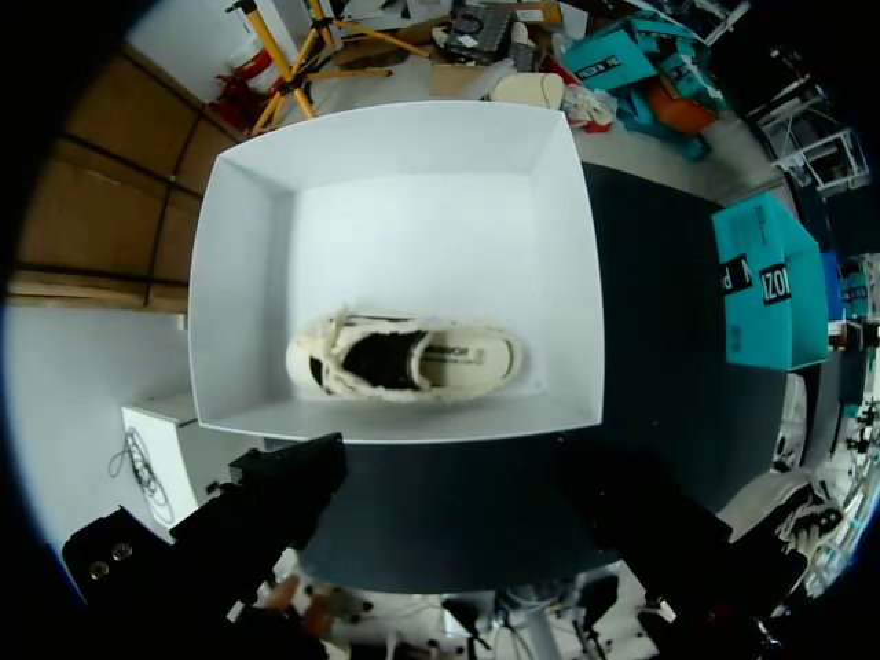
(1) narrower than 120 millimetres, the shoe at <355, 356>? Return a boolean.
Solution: true
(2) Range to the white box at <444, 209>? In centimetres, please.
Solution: About 33.9 centimetres.
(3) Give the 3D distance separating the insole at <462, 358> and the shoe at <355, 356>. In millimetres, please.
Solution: It's about 113 millimetres.
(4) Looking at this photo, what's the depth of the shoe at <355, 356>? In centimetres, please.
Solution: About 28.2 centimetres.
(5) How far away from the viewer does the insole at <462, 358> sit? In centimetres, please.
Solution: Looks like 31.2 centimetres.
